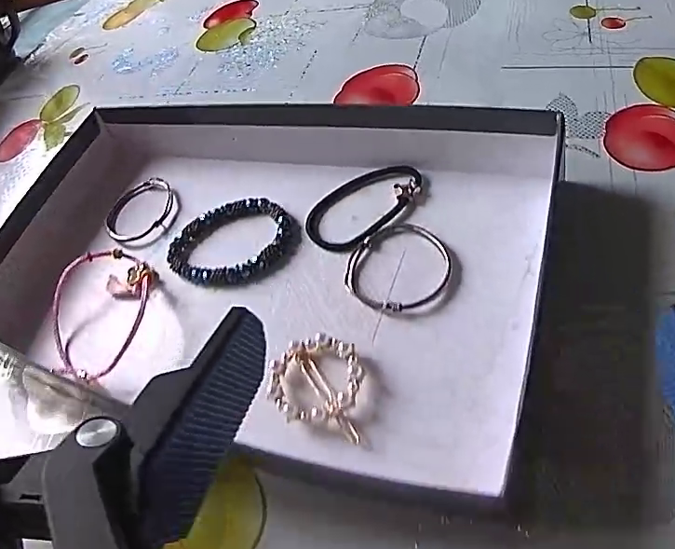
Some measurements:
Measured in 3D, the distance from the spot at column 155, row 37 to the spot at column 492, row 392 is 0.449 m.
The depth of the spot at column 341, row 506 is 0.200 m.
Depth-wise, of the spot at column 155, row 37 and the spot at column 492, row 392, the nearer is the spot at column 492, row 392.
